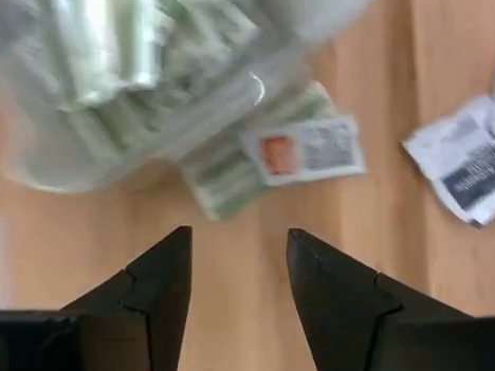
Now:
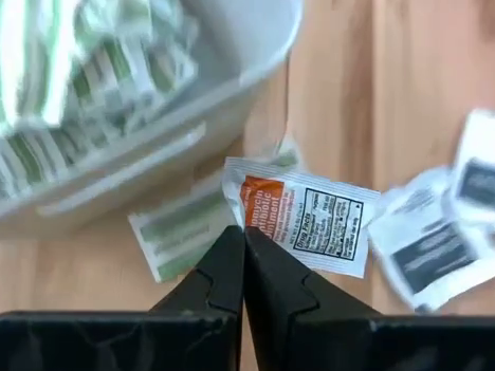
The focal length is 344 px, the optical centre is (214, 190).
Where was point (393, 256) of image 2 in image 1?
[442, 179]
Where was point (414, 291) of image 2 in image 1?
[462, 206]
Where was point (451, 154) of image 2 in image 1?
[491, 82]
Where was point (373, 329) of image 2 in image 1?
on the gripper
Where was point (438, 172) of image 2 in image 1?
[480, 100]
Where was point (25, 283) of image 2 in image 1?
[121, 233]
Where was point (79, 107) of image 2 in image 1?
[159, 70]
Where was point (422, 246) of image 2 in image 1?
[468, 169]
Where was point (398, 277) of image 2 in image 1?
[447, 196]
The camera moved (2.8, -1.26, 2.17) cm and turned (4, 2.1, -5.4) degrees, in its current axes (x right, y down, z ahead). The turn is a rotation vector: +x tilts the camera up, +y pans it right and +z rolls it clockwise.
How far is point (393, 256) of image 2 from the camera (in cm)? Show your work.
Match in image 1: (442, 179)
Lens distortion: small
Corrected for the turn = (442, 179) rotated by (-4, -2.1, 5.4) degrees = (424, 223)
Parallax in y = 223 - 256 = -33 px
Pixels from centre = 223 - 190 = 33 px
Depth = (focal length * move down - pixels from centre * move ahead) / parallax = (344 * (-1.26) - 33 * 2.17) / (-33) = (-433.44 - 71.61) / (-33) = -505.05 / (-33) = 15.3 cm
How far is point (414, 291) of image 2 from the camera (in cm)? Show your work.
Match in image 1: (462, 206)
Lens distortion: small
Corrected for the turn = (462, 206) rotated by (-4, -2.1, 5.4) degrees = (442, 252)
Parallax in y = 252 - 291 = -39 px
Pixels from centre = 252 - 190 = 62 px
Depth = (focal length * move down - pixels from centre * move ahead) / parallax = (344 * (-1.26) - 62 * 2.17) / (-39) = (-433.44 - 134.54) / (-39) = -567.98 / (-39) = 14.6 cm
